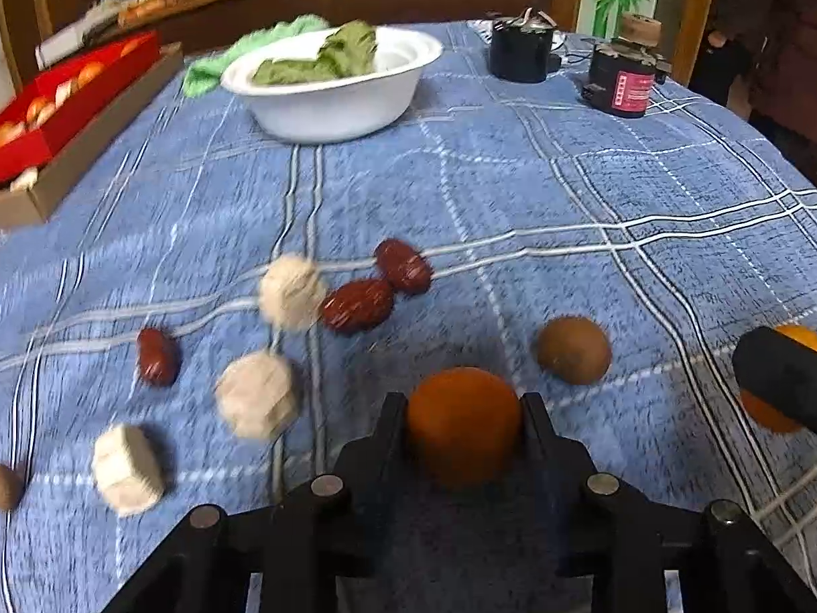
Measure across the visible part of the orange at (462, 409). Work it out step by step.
Real span ≈ 3.4 cm
Edges: (455, 367), (476, 485)
Apparent span = √((476 − 455)² + (485 − 367)²) = 120 px
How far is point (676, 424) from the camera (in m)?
0.133
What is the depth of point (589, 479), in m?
0.079
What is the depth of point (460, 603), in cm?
9.5
